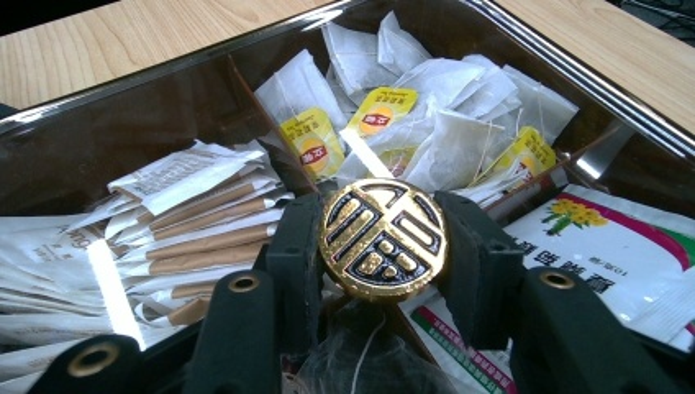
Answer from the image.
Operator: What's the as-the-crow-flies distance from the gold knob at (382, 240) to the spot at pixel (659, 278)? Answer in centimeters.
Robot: About 9cm, straight-line.
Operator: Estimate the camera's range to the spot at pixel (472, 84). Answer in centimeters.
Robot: Depth: 16cm.
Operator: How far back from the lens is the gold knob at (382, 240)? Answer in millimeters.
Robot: It's 91mm away.
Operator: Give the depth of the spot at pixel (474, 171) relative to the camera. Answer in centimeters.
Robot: 16cm from the camera.
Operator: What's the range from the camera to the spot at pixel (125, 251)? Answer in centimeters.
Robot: About 13cm from the camera.
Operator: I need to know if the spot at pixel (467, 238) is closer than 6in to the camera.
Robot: Yes
